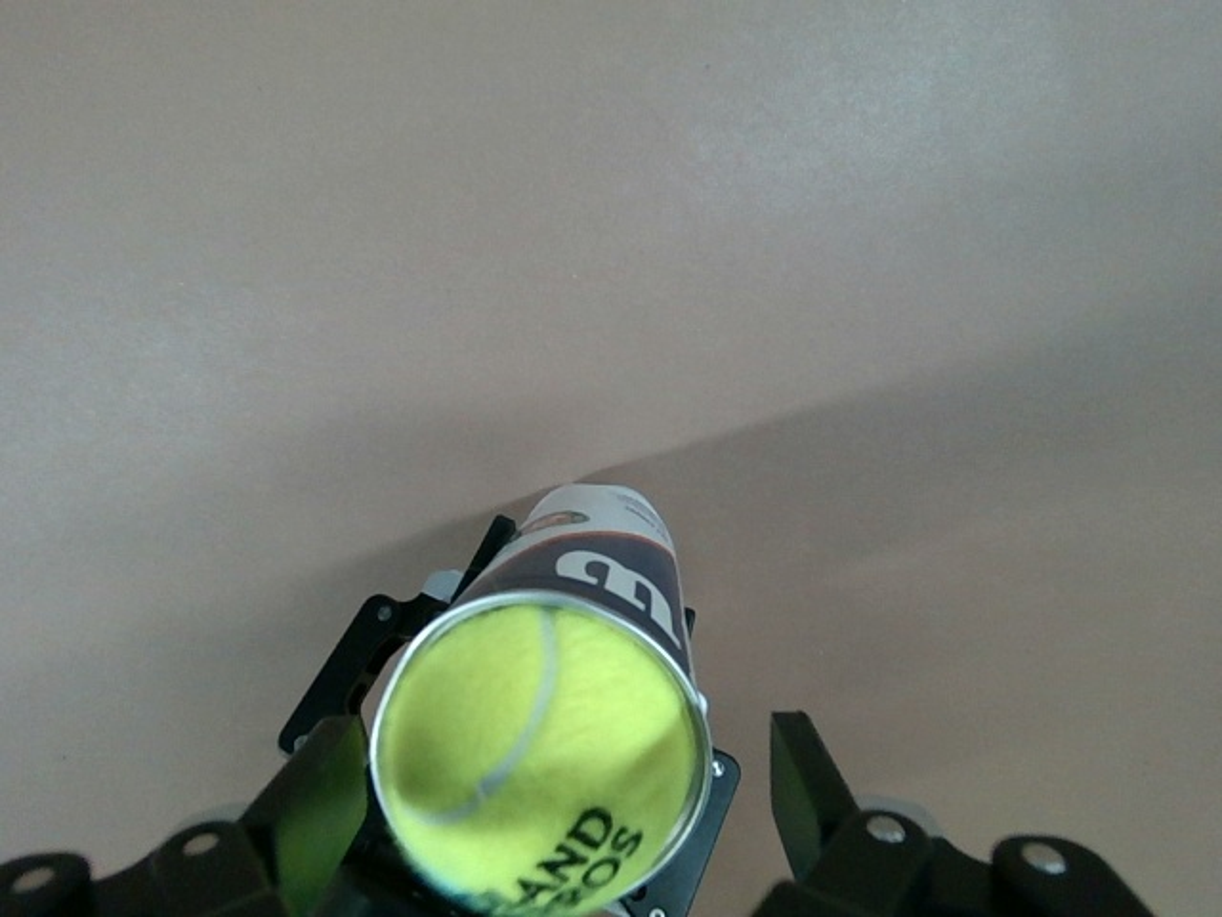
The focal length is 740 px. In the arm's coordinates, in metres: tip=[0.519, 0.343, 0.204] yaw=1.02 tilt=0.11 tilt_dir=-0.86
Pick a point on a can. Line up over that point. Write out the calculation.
Can: at (573, 667)
Where the gripper would land: (566, 730)
Offset right in the picture ≈ 0.003 m
Offset up in the picture ≈ 0.020 m
Picture right, in the arm's axes = (cos(yaw), sin(yaw)) = (cos(1.02), sin(1.02)) = (0.523, 0.852)
Picture up, in the arm's axes = (-sin(yaw), cos(yaw)) = (-0.852, 0.523)
Move = offset right × picture right + offset up × picture up = 0.003 × (0.523, 0.852) + 0.020 × (-0.852, 0.523) = (-0.015, 0.013) m
New position = tip + move = (0.519, 0.343) + (-0.015, 0.013) = (0.504, 0.356) m
Distance to move = √((-0.015)² + 0.013²) = 0.01985 m
Lined up before moving (within 0.02 m)? 0.01985 < 0.02, so yes
